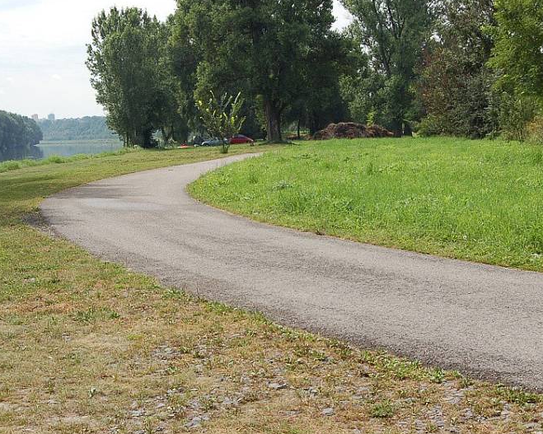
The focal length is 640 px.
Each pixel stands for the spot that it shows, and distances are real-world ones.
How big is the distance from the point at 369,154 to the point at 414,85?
3074 centimetres

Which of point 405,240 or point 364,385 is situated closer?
point 364,385

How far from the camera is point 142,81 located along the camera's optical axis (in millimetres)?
57300

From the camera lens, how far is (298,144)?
43.6m

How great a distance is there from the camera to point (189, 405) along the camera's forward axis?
15.9ft

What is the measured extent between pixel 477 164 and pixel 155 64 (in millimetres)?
43507

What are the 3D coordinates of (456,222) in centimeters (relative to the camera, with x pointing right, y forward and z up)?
(320, 1112, -10)

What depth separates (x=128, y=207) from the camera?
1666 centimetres

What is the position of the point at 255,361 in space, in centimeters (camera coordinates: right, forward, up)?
(-15, 578, -131)

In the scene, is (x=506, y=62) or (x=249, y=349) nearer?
(x=249, y=349)

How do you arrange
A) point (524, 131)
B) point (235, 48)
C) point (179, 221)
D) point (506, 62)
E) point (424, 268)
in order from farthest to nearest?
1. point (235, 48)
2. point (524, 131)
3. point (506, 62)
4. point (179, 221)
5. point (424, 268)

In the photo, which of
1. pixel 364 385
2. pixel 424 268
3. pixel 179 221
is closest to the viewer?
pixel 364 385

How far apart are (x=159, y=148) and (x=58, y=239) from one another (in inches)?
1670

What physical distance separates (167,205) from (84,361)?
1120 cm

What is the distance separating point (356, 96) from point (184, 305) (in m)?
58.5

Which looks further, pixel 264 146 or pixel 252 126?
pixel 252 126

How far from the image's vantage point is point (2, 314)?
288 inches

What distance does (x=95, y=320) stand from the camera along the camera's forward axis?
7.02 metres

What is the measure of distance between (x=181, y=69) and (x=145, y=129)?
680cm

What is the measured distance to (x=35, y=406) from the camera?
486cm

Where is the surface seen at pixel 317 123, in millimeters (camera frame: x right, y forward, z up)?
(4966, 68628, 10042)

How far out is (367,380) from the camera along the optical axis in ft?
17.4

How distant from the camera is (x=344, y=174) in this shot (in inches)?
772
